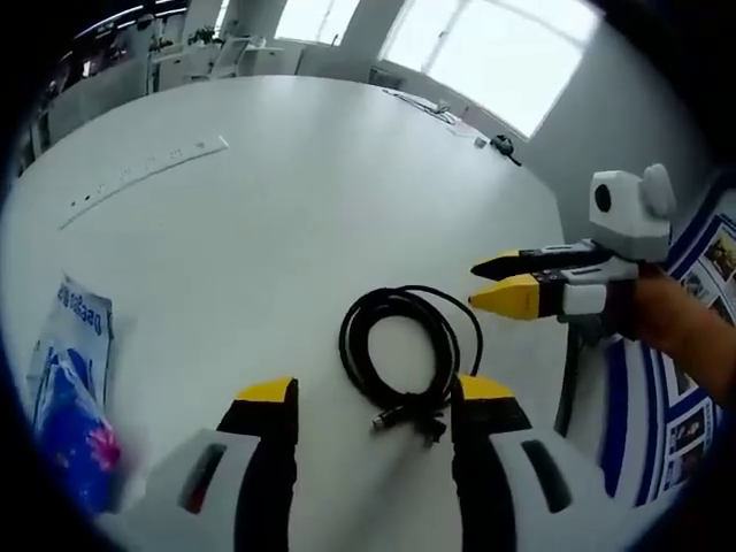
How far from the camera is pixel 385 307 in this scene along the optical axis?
0.202 meters

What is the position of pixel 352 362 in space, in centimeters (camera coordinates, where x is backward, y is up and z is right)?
(-16.8, -6.5, -1.6)

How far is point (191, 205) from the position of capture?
0.635 feet

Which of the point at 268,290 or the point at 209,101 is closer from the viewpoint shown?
the point at 268,290

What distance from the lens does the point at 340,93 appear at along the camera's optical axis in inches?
26.07

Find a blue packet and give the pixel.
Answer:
[71, 397]

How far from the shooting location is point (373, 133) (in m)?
0.469

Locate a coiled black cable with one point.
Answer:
[404, 360]

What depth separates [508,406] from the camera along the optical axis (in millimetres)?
77

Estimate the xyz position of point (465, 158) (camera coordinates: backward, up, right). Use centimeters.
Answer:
(-63.8, 34.9, 27.4)

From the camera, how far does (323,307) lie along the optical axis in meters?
0.189

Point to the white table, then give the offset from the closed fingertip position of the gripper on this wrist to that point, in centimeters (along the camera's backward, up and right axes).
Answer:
(288, 219), offset (-10.7, 10.6, -8.5)

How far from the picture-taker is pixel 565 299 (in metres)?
0.118

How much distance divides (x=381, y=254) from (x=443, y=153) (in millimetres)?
475

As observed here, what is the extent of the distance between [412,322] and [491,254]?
205 millimetres

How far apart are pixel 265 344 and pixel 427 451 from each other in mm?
144

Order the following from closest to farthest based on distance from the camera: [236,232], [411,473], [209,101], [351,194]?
[411,473], [236,232], [351,194], [209,101]

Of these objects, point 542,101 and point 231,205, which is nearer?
point 231,205

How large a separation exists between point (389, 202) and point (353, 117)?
35.7 cm

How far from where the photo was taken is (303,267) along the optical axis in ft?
0.671
